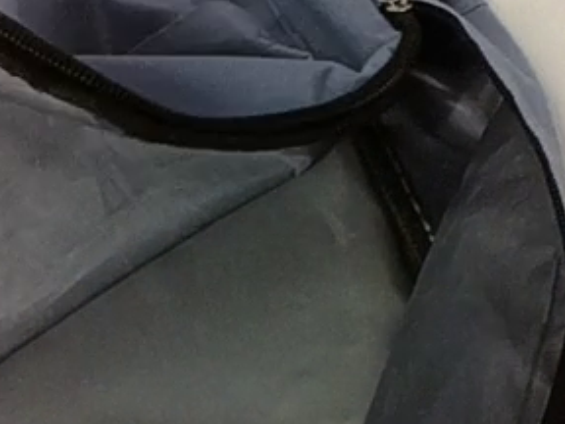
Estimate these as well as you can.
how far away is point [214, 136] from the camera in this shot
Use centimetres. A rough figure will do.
22 cm.

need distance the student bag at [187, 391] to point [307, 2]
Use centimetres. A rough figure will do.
14 cm.

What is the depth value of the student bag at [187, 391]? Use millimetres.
219 mm.

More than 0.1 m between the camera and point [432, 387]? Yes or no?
Yes.

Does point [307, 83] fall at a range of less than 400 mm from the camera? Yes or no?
Yes.

